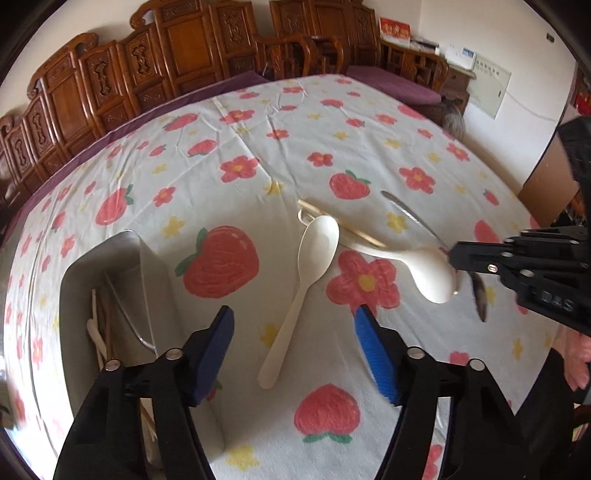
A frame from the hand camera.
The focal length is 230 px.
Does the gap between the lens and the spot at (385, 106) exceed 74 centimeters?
No.

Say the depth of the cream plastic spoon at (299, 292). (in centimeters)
Around 19.1 centimeters.

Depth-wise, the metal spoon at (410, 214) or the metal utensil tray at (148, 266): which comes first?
The metal utensil tray.

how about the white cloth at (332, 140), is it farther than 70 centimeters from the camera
No.

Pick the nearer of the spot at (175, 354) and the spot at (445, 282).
The spot at (175, 354).

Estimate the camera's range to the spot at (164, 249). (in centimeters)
Around 21.9 centimeters.

